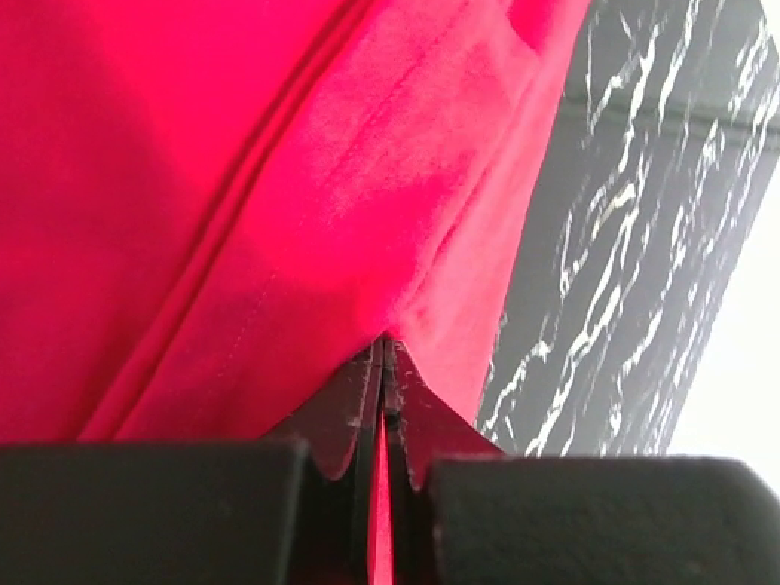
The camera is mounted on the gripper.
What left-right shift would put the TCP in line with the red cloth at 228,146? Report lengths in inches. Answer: Left 1.1 in.
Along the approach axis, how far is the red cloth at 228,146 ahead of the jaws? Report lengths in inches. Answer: Roughly 0.2 in.
